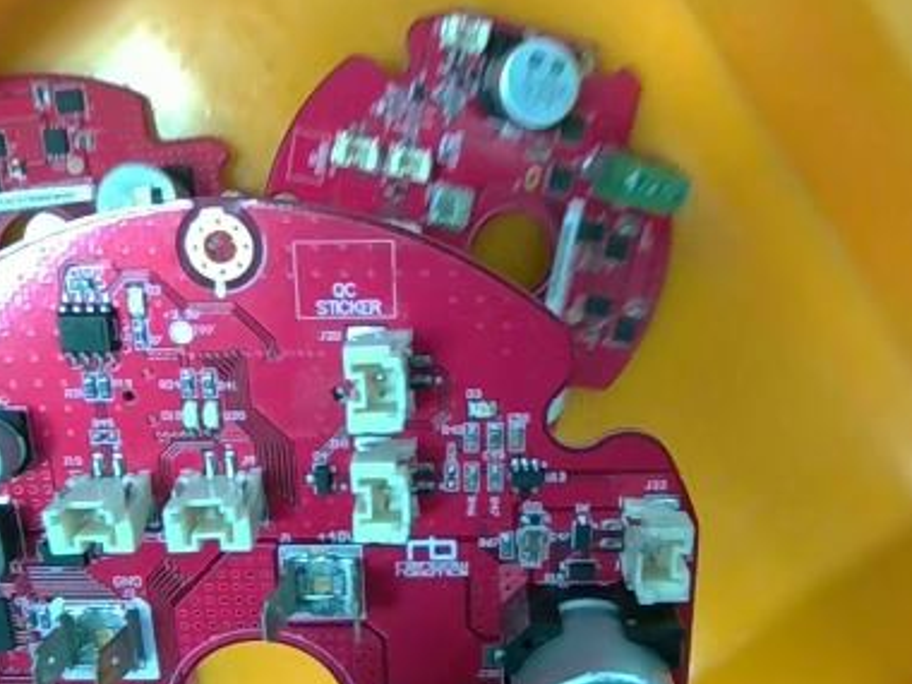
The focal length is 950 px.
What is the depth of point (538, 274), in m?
0.213
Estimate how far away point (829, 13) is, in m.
0.157
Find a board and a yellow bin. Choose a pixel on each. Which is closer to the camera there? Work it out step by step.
Board: at (445, 147), depth ~ 19.5 cm
Yellow bin: at (858, 349), depth ~ 22.9 cm
Depths: 19.5 < 22.9
Answer: board
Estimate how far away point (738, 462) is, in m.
0.236
